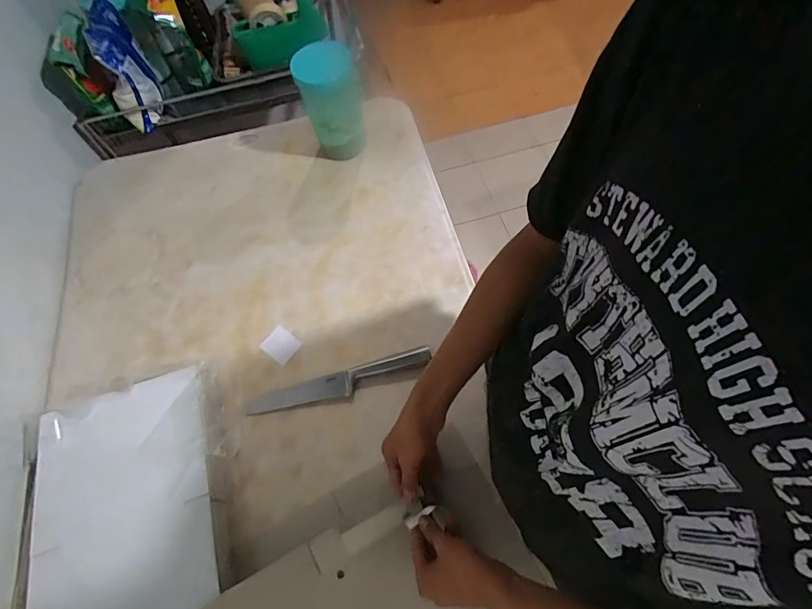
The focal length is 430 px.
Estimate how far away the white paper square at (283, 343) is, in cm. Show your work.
Opposite edges: (268, 335), (293, 356)
Actual span ≈ 5.5 cm
Span in pixels = sqrt((293 - 268)^2 + (356 - 335)^2) = 33 px
Distance from the camera = focal length * actual span / span in pixels = 430 * 5.5 / 33 = 71.7 cm
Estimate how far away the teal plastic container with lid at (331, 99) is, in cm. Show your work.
Opposite edges: (312, 43), (357, 155)
Actual span ≈ 23.6 cm
Span in pixels = sqrt((357 - 312)^2 + (155 - 43)^2) = 121 px
Distance from the camera = focal length * actual span / span in pixels = 430 * 23.6 / 121 = 83.9 cm
